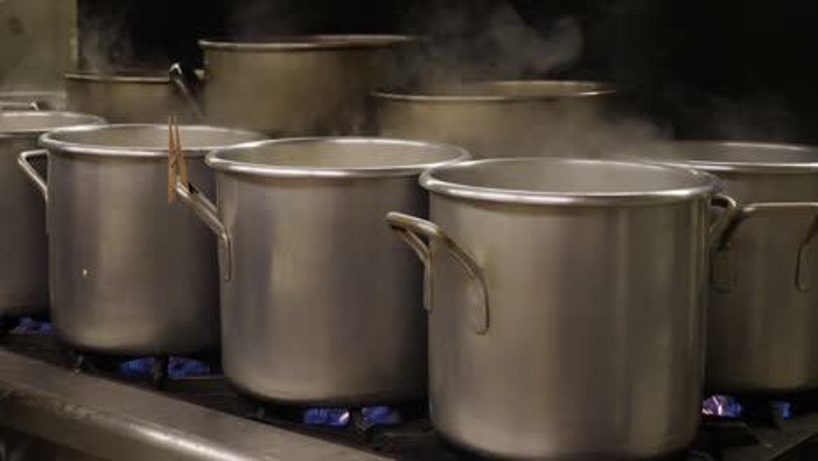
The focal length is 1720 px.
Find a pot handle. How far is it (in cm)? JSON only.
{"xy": [425, 257], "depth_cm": 199.0}
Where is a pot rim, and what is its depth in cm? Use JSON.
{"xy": [570, 196], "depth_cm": 185.6}
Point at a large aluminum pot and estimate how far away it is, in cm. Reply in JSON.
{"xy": [320, 268], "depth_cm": 209.2}
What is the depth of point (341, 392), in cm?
211.9
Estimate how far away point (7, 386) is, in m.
2.323
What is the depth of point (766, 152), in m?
2.308
